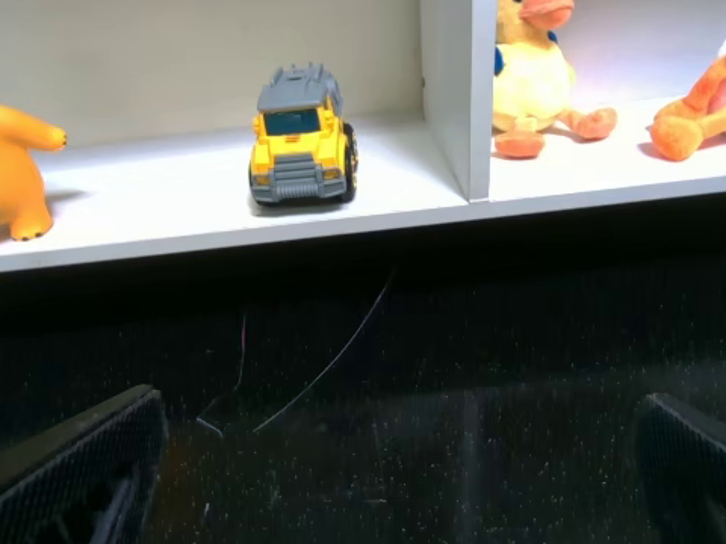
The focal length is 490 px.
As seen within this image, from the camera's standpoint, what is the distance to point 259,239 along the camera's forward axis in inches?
11.98

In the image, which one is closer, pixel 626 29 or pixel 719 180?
pixel 719 180

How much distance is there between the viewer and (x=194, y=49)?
0.43 meters

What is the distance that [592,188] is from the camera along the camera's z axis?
0.30 meters

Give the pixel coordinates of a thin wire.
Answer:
(344, 349)

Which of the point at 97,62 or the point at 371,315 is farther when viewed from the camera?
the point at 97,62

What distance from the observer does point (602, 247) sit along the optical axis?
42.3 cm

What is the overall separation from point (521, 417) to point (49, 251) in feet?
0.98

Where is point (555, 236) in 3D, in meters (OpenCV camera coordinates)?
(0.176, -0.032, 0.444)

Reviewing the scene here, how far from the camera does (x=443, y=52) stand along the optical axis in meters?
0.33

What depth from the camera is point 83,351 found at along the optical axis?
0.35 metres

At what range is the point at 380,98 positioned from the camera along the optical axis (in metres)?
0.47

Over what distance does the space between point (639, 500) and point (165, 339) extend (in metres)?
0.31

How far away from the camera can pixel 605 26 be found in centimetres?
39.6

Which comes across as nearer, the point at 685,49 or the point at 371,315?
the point at 371,315

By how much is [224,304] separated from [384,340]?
0.447 ft

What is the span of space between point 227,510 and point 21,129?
0.816 feet

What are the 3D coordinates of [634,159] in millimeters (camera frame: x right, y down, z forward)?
(185, -77, 328)
